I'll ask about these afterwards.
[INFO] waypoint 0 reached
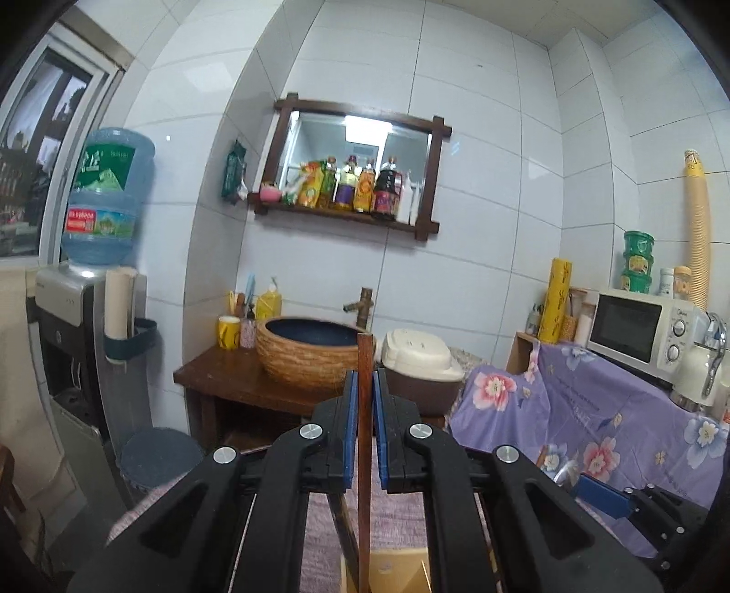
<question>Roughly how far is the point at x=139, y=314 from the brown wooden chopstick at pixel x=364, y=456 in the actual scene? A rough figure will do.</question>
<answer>882 millimeters.</answer>
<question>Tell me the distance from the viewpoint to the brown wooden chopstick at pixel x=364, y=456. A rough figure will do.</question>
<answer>117 millimeters.</answer>
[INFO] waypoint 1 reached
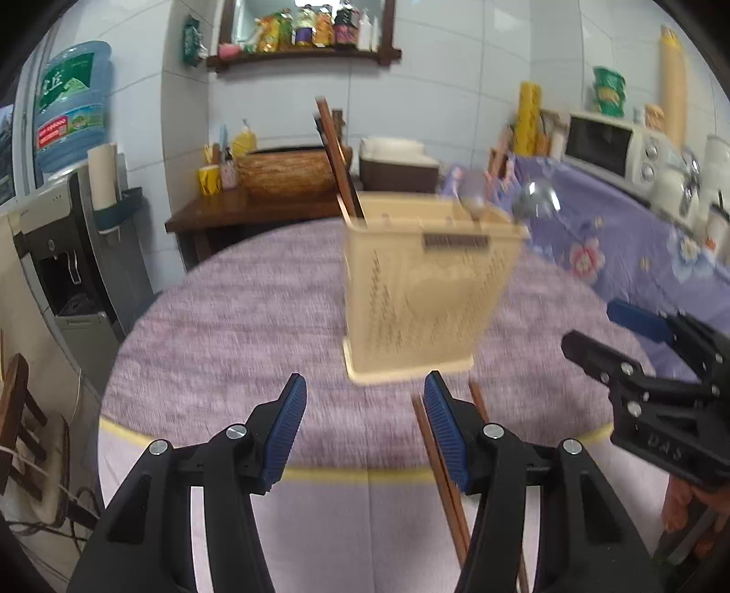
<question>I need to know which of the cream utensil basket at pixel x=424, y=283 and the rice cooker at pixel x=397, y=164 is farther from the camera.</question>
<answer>The rice cooker.</answer>
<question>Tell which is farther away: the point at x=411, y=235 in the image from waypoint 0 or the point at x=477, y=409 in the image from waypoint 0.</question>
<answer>The point at x=411, y=235 in the image from waypoint 0.</answer>
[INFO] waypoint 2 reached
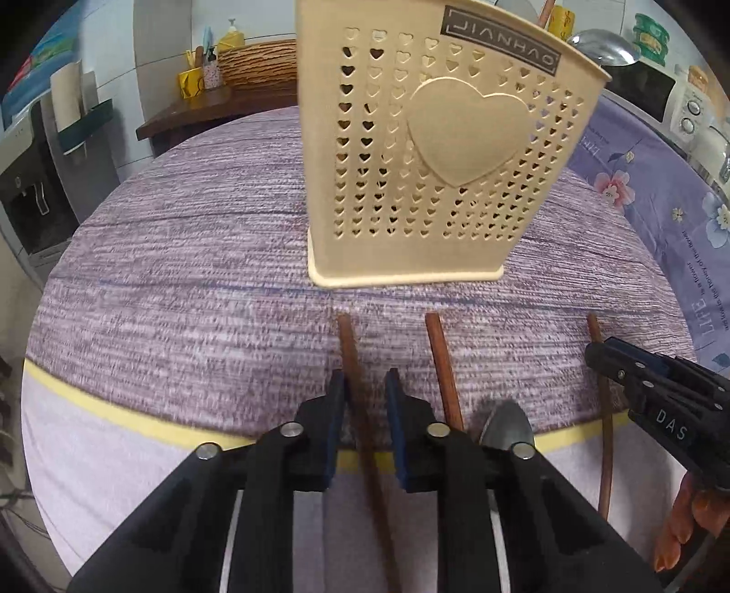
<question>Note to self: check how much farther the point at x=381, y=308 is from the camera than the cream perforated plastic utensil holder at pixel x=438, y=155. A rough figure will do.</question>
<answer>58 millimeters.</answer>
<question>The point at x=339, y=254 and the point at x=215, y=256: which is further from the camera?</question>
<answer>The point at x=215, y=256.</answer>
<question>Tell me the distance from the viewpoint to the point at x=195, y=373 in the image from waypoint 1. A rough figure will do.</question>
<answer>246 millimeters.</answer>
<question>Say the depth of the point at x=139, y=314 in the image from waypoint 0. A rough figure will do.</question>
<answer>657 millimeters.</answer>
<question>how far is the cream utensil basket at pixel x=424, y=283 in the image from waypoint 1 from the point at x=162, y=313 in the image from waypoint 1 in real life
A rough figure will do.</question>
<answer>347 millimeters.</answer>
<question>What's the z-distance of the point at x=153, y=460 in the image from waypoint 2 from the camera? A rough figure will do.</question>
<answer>92 millimeters.</answer>
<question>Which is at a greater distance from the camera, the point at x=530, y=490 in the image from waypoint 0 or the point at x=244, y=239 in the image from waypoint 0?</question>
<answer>The point at x=244, y=239 in the image from waypoint 0.</answer>
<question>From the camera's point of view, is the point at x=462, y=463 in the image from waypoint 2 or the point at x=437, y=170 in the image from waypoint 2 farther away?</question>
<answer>The point at x=437, y=170 in the image from waypoint 2.</answer>
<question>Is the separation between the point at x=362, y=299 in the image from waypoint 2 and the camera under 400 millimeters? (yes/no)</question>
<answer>Yes.</answer>
